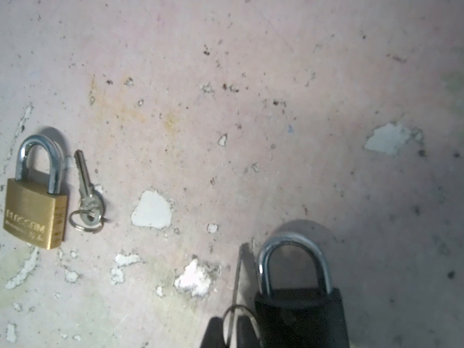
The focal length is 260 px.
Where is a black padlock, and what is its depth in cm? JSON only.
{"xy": [299, 316], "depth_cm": 9.5}
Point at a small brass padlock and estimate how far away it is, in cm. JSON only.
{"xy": [35, 204], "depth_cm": 13.3}
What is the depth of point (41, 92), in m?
0.141
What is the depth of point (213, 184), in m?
0.114
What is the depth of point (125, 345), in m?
0.135
